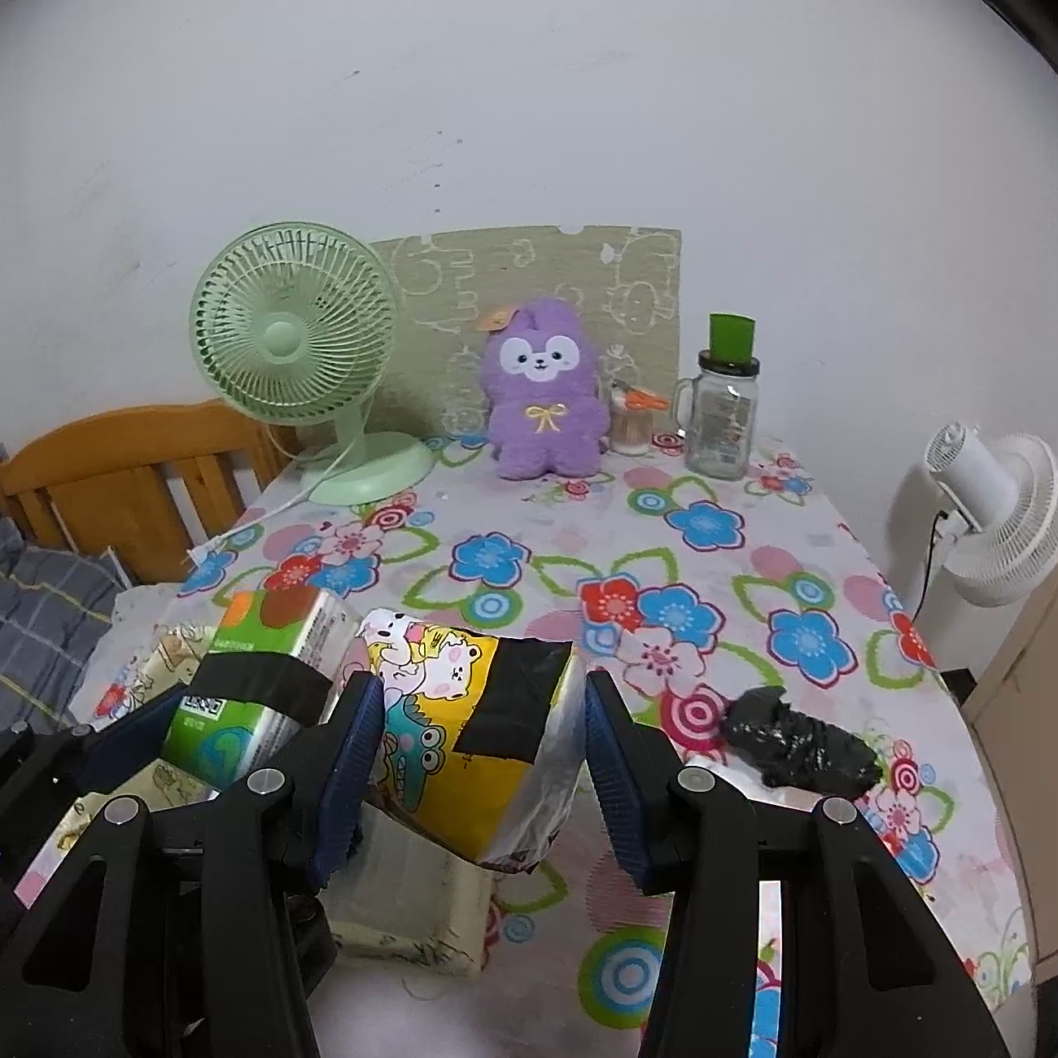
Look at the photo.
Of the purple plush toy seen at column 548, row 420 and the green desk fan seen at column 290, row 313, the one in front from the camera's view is the green desk fan.
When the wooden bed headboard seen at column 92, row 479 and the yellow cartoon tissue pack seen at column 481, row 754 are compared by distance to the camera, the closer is the yellow cartoon tissue pack.
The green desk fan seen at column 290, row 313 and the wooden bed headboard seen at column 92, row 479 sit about 70.6 cm from each other.
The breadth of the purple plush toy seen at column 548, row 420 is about 12.6 cm.
